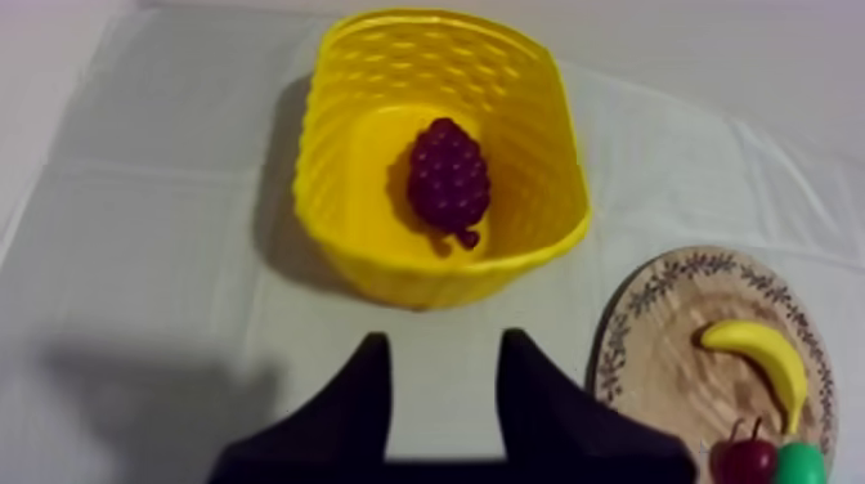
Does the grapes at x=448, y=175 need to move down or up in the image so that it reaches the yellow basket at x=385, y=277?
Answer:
Down
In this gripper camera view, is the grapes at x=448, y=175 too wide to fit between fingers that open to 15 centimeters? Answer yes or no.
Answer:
No
